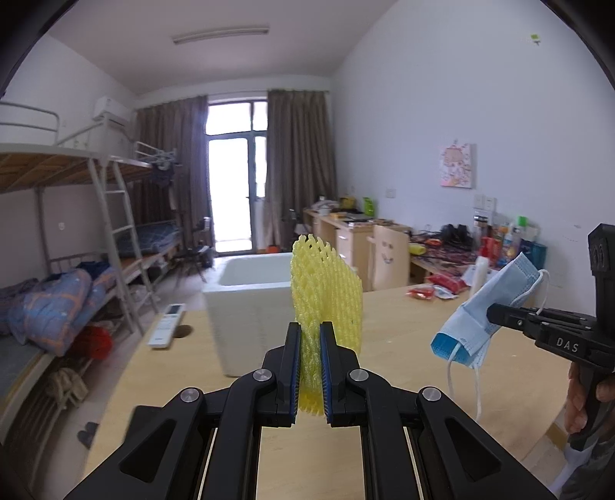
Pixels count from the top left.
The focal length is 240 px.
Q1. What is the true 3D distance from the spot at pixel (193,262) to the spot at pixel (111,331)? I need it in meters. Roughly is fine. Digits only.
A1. 1.6

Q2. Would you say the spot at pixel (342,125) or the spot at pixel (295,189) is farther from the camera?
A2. spot at pixel (295,189)

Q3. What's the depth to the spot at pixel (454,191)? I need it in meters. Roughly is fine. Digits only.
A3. 1.3

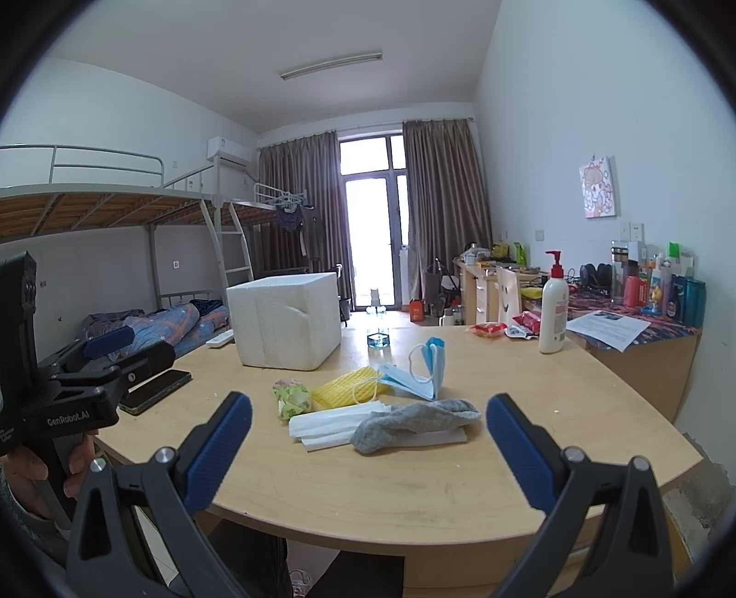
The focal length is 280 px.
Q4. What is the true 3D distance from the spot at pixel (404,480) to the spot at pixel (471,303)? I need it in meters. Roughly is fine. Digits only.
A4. 2.5

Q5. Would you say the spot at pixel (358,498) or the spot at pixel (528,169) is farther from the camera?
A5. spot at pixel (528,169)

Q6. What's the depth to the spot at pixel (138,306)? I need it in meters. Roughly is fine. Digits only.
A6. 2.0

